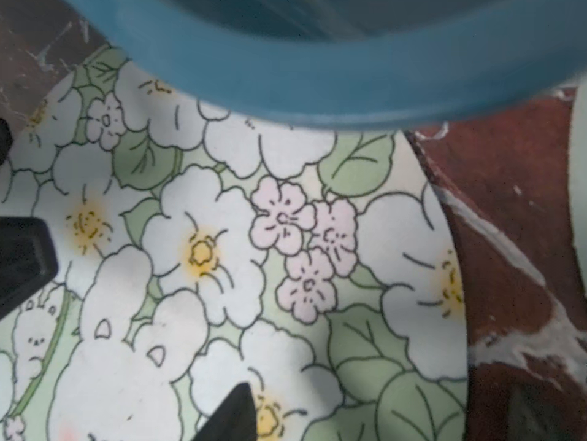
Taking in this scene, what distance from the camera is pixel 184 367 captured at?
0.14m

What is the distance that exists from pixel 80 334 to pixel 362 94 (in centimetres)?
15.2

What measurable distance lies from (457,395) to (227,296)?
0.07m

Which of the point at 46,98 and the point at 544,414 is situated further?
the point at 46,98

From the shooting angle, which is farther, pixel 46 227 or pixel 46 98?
pixel 46 98

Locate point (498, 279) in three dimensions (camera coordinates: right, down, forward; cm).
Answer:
(5.0, 1.4, 9.6)

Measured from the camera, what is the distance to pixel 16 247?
0.362 feet

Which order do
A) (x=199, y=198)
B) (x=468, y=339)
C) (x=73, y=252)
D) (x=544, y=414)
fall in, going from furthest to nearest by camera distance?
(x=73, y=252), (x=199, y=198), (x=468, y=339), (x=544, y=414)

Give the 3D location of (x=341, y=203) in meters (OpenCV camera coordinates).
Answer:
(0.014, -0.005, 0.115)

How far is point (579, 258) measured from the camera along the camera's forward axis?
8.5 cm

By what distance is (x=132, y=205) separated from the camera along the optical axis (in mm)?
151

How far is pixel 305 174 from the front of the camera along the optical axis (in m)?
0.12

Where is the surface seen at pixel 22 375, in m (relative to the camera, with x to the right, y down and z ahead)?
(-0.091, 0.048, 0.173)

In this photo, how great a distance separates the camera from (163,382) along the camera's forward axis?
5.64 inches

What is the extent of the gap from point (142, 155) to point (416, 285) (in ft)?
0.32

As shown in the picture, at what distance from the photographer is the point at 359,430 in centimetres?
11.3

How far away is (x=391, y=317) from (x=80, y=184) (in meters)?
0.12

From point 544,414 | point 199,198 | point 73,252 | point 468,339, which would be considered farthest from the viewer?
point 73,252

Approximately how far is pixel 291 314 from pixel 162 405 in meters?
0.05

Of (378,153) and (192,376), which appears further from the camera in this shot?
(192,376)

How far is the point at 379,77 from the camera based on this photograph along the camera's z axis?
1.40 inches

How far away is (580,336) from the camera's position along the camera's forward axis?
0.286 ft
